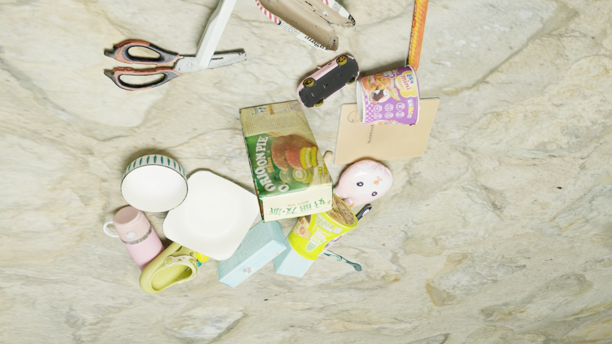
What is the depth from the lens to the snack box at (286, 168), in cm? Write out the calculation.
Opposite edges: (273, 103), (299, 217)
Real size across the view ≈ 19.6 cm
Size in pixels = √((299 − 273)² + (217 − 103)²) = 117 px
Focal length ≈ 440 px
Depth = focal length × real size ÷ size in pixels = 440 × 19.6 ÷ 117 = 73.7 cm
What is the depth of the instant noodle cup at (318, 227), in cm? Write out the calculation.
Opposite edges: (293, 250), (347, 205)
Real size across the view ≈ 14.6 cm
Size in pixels = √((347 − 293)² + (250 − 205)²) = 70 px
Depth = focal length × real size ÷ size in pixels = 440 × 14.6 ÷ 70 = 91.8 cm
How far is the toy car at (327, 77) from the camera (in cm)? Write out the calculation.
Opposite edges: (299, 100), (357, 62)
Real size across the view ≈ 12.4 cm
Size in pixels = √((357 − 299)² + (100 − 62)²) = 69 px
Depth = focal length × real size ÷ size in pixels = 440 × 12.4 ÷ 69 = 79.1 cm
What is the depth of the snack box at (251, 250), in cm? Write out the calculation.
Opposite edges: (218, 278), (281, 228)
Real size across the view ≈ 18.3 cm
Size in pixels = √((281 − 218)² + (278 − 228)²) = 80 px
Depth = focal length × real size ÷ size in pixels = 440 × 18.3 ÷ 80 = 100.7 cm
